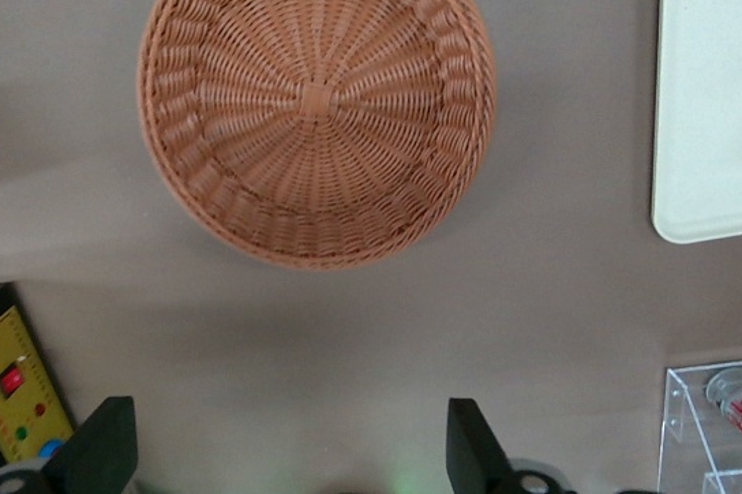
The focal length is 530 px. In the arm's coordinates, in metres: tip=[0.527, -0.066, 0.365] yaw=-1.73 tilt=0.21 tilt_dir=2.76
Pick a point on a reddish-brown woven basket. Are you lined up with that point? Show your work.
Reddish-brown woven basket: pixel (318, 68)
Spot straight below the gripper: (337, 153)
Gap right in the picture ≈ -0.015 m
Gap up in the picture ≈ 0.076 m
Picture right, in the arm's axes = (cos(yaw), sin(yaw)) = (cos(-1.73), sin(-1.73)) = (-0.159, -0.987)
Picture up, in the arm's axes = (-sin(yaw), cos(yaw)) = (0.987, -0.159)
Move = gap right × picture right + gap up × picture up = -0.015 × (-0.159, -0.987) + 0.076 × (0.987, -0.159) = (0.077, 0.003) m
New position = tip + move = (0.527, -0.066) + (0.077, 0.003) = (0.604, -0.063) m
Distance to move = √(0.077² + 0.003²) = 0.077 m
Lined up (within 0.02 m)? 0.077 ≥ 0.02, so no
